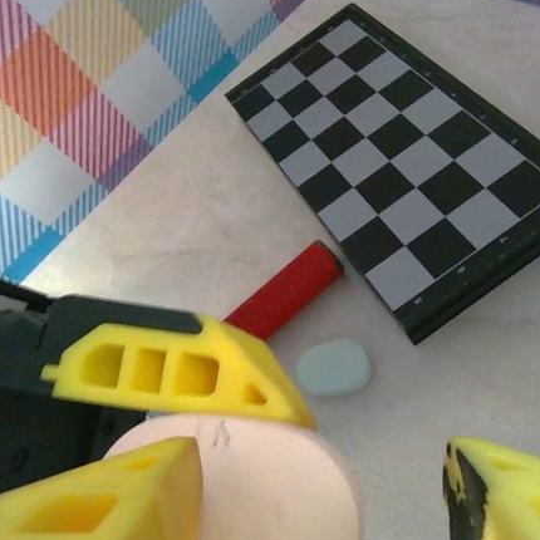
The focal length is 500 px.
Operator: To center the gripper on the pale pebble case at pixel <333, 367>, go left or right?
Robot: That's right.
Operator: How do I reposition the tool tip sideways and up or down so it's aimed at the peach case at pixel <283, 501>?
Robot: Shift it 8mm left and 10mm down.
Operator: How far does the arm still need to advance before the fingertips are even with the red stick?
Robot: Something like 309mm.
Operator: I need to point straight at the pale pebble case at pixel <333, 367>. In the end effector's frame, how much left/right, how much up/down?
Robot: The gripper should go 12mm right and 164mm down.
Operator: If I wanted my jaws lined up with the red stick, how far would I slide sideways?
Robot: Best guess: 24mm left.
